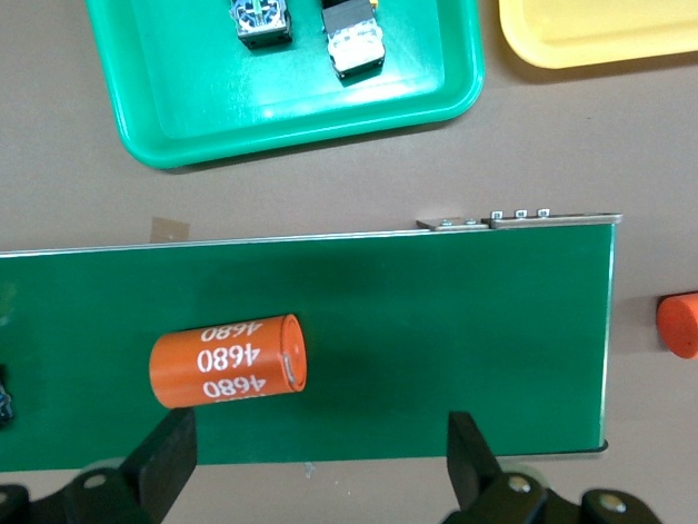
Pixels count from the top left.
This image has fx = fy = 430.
1. Estimate how far from the lens point (x=252, y=394) is. [inches] A rough figure will do. Say it as you would aloud.
Nine inches.
2. How far back from the lens is point (x=628, y=150) (inches)? A rough figure will do. Say it as you would aloud.
Twelve inches.
3. Estimate depth: point (x=293, y=431). [inches] A rough figure will do. Say it as you would aloud.
Eleven inches.
4. Is distance camera to point (x=367, y=507) smaller than 22 inches?
Yes.
5. Next, the distance between point (x=140, y=356) and point (x=628, y=150). [inches] A rough figure will do. Say it as you would aloud.
Fifteen inches.
6. camera to point (x=140, y=356) distance pls
[inches] A rough figure will do. Say it as you would aloud.
Eleven inches.
7. Estimate, in the real 3D scene, the distance from point (x=252, y=394) to point (x=494, y=174). [inches] A rough figure will do. Say it as you would aloud.
Nine inches.
